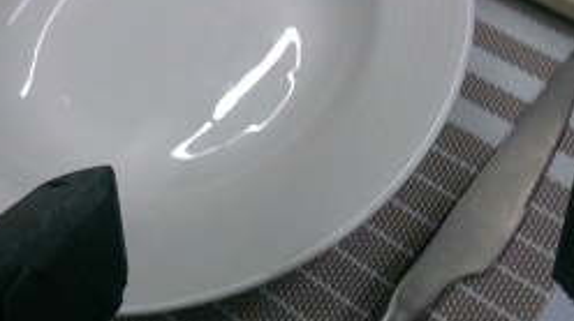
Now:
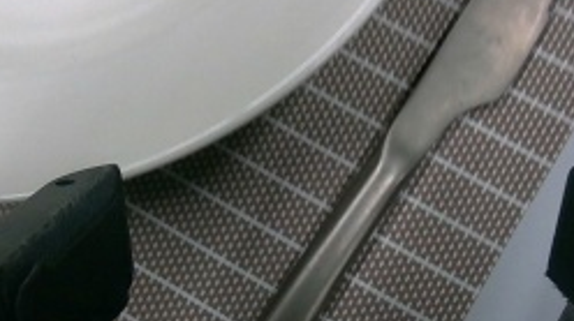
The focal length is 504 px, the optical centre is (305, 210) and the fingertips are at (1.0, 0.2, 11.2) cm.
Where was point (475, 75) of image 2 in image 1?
[467, 251]
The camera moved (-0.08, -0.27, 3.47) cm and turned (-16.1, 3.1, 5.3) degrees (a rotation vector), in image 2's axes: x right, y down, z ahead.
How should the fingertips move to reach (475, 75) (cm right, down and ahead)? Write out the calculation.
Same point in image 1: (467, 251)
Lens distortion: small
With the camera's turn undone = (467, 251) rotated by (16.1, -3.1, -5.3) degrees = (437, 94)
Parallax in x = 437 - 475 = -38 px
Pixels from centre = 437 - 305 = 132 px
Depth = (focal length · move right - pixels from centre · move ahead) / parallax = (504 · (-0.08) - 132 · 3.47) / (-38) = (-40.32 - 458.04) / (-38) = -498.36 / (-38) = 13.1 cm
Right of the camera = (x - centre x) · depth / focal length = (475 - 305) · 13.1 / 504 = 4.4 cm
Down from the camera = (y - centre y) · depth / focal length = (75 - 210) · 13.1 / 504 = -3.5 cm
Offset = (right, down, depth) - fingertips = (4.4, -3.5, 13.1) - (1.0, 0.2, 11.2) = (3.4, -3.7, 1.9) cm
Between the fingers? no
